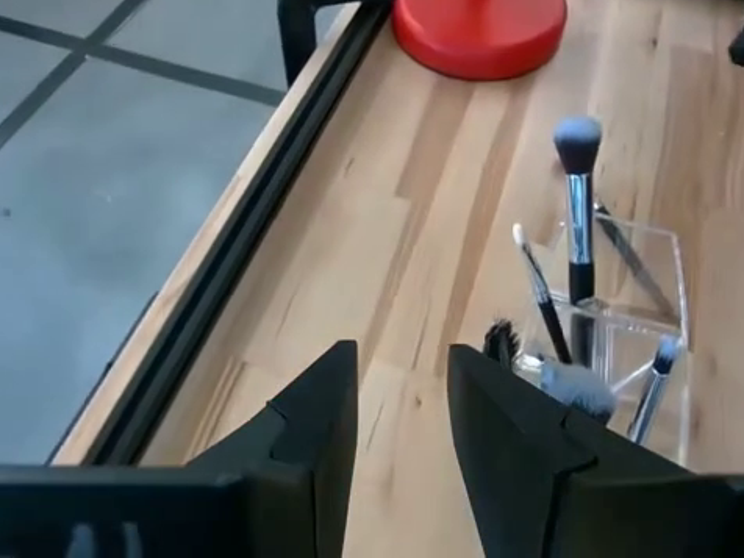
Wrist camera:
L/R of the makeup brush @ (579, 128) w.r.t. gripper	Right
Hand cam up/down from the gripper's centerline for the makeup brush @ (579, 128)	Up
axial distance tip to the makeup brush @ (579, 128)	0.14m
